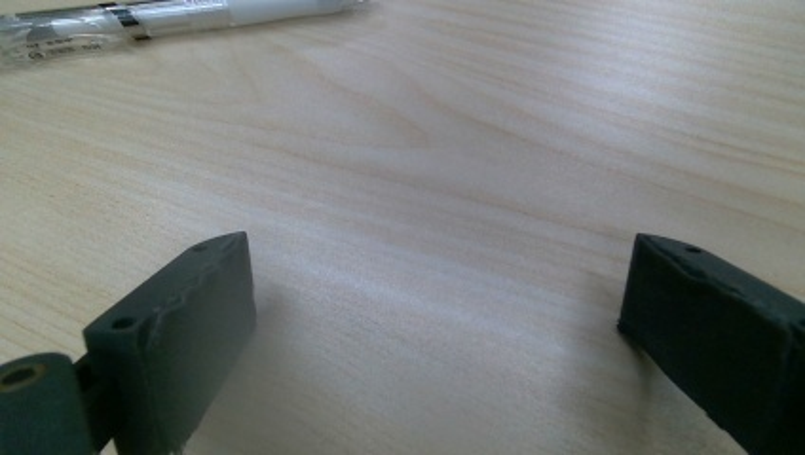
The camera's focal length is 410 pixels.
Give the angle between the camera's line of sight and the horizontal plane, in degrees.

63°

